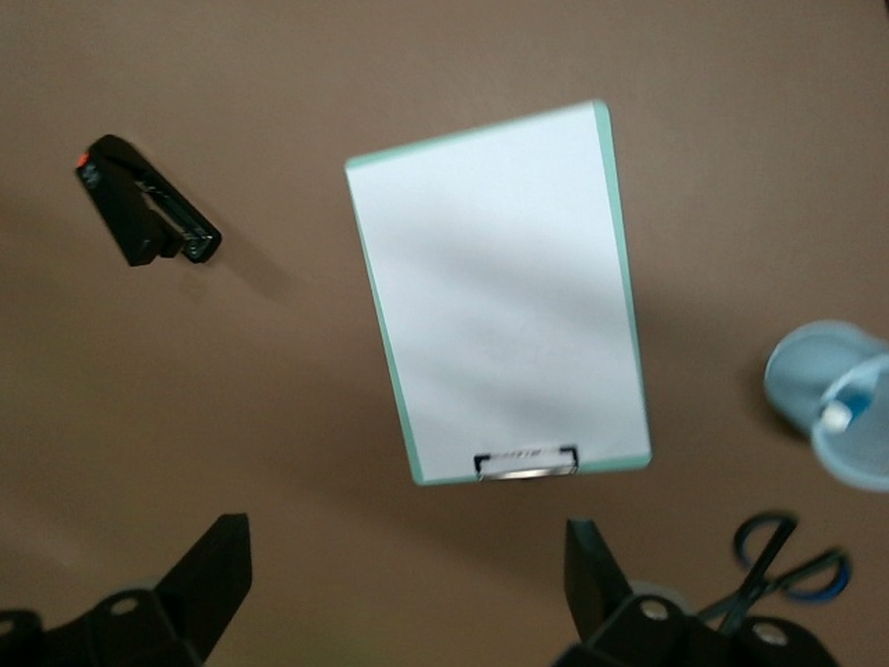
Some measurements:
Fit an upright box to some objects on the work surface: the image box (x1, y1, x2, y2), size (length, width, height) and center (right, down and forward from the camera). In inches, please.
black stapler: [75, 135, 222, 265]; [5.1, 1.5, 3.5]; [-10.5, -4.5, 18.5] in

